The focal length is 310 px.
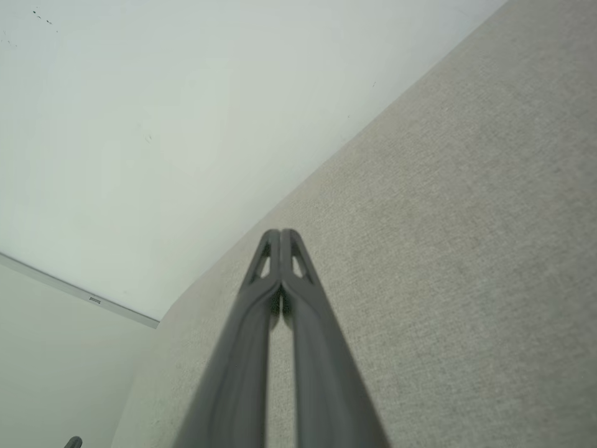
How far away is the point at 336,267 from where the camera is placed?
0.294 meters

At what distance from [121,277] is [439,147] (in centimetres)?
97.8

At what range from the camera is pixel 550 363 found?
0.480 feet

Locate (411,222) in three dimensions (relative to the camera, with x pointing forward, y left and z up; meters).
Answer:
(0.252, -0.091, 0.001)

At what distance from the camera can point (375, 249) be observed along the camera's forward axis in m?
0.267

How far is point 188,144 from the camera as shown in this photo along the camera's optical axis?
632 mm

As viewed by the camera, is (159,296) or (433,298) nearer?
(433,298)

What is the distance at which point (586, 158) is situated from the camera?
178mm

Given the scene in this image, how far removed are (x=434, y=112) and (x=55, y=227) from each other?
3.147ft

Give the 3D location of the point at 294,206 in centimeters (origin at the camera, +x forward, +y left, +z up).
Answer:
(46.4, 0.6, 2.6)

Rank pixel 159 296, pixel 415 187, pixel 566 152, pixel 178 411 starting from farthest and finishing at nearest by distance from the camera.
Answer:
pixel 159 296 > pixel 178 411 > pixel 415 187 > pixel 566 152

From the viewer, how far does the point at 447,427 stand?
16.5cm

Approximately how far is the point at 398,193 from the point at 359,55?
1.173 feet

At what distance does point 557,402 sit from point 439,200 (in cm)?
14.4

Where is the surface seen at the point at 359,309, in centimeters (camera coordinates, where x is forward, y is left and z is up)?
(24.5, -4.8, -6.8)

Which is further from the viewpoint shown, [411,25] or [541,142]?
[411,25]

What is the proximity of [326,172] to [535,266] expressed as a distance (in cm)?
30.0

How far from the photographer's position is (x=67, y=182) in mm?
698

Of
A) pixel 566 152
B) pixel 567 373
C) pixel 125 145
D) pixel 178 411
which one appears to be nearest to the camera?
pixel 567 373

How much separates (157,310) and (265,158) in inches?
28.68

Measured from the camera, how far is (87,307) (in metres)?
1.008

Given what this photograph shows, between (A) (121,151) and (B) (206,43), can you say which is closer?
(B) (206,43)

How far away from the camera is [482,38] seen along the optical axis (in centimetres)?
32.4
